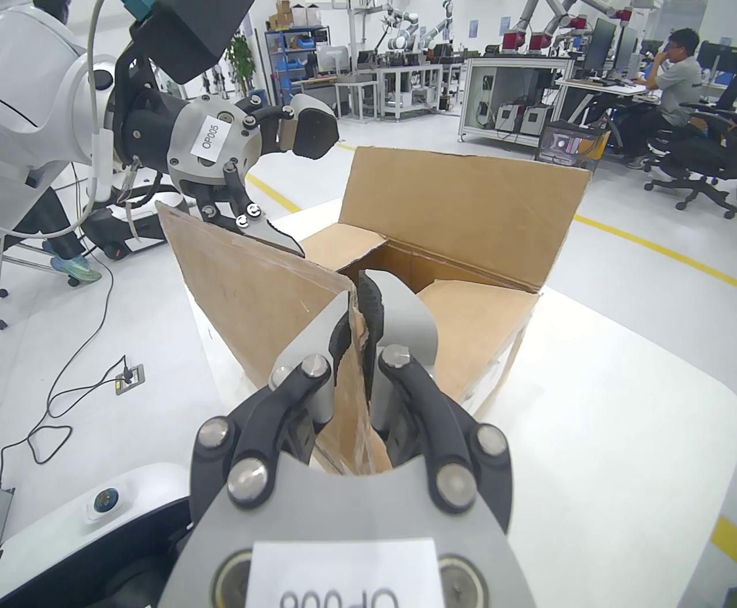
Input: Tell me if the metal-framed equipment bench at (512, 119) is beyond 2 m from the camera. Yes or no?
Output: yes
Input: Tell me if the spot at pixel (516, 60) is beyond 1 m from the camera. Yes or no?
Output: yes
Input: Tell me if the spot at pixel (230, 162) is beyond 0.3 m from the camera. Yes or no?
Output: no
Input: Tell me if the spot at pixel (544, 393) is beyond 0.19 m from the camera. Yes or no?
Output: yes
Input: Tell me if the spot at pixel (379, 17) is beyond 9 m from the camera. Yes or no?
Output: no
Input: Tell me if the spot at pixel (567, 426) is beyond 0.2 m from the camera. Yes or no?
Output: yes
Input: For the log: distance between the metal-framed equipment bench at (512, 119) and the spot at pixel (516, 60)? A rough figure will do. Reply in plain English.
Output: Roughly 0.6 m in a straight line.
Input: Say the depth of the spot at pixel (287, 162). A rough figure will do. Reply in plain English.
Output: Around 3.2 m.
